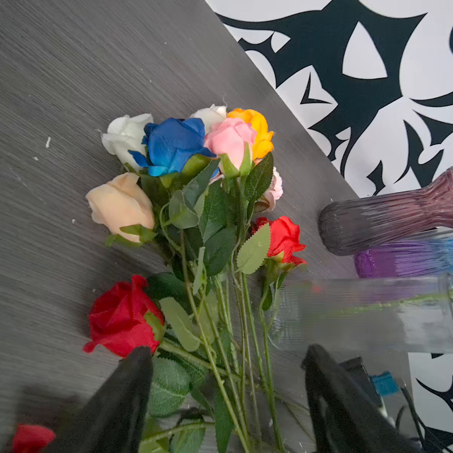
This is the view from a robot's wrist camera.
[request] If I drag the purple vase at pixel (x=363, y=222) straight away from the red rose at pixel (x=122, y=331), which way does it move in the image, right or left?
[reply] right
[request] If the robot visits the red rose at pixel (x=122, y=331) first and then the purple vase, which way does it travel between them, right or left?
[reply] right
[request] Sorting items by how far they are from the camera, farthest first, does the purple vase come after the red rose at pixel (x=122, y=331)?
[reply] no
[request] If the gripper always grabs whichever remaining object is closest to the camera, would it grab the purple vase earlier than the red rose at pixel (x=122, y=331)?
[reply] no
